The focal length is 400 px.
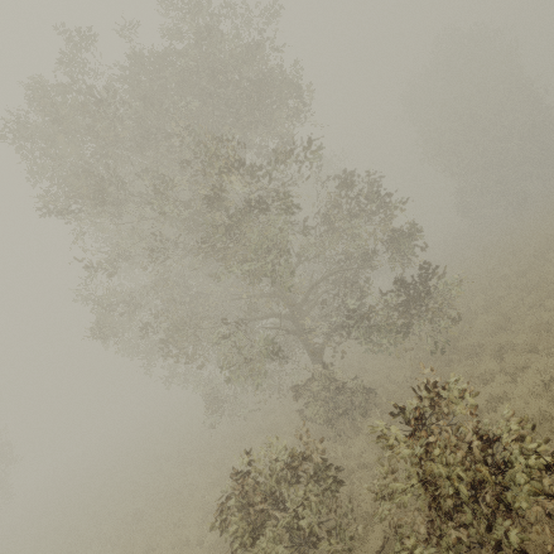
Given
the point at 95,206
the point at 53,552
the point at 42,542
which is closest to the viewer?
the point at 95,206

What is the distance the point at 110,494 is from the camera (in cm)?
2612

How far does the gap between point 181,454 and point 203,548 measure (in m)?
13.1

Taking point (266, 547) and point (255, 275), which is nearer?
point (266, 547)

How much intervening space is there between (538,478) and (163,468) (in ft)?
73.2

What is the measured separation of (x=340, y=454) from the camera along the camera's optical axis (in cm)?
1285

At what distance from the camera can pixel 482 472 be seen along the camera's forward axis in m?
5.46

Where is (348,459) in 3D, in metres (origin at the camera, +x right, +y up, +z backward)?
(2.11, -5.31, -12.71)

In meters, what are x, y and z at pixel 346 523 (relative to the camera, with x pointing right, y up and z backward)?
(1.43, -5.04, -9.08)

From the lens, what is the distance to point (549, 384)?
10.6 meters

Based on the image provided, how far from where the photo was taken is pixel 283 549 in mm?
7423

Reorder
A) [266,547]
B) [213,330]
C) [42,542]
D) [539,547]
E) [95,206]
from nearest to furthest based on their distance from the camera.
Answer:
[539,547] → [266,547] → [95,206] → [213,330] → [42,542]

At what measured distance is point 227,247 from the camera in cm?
1272

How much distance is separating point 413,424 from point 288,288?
5672 mm

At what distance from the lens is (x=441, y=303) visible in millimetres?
13536

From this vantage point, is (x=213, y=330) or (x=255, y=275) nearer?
(x=255, y=275)

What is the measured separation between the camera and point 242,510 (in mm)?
8606

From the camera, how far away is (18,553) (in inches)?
1014

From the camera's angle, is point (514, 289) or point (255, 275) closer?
point (255, 275)

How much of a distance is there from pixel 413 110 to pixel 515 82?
10.6 m
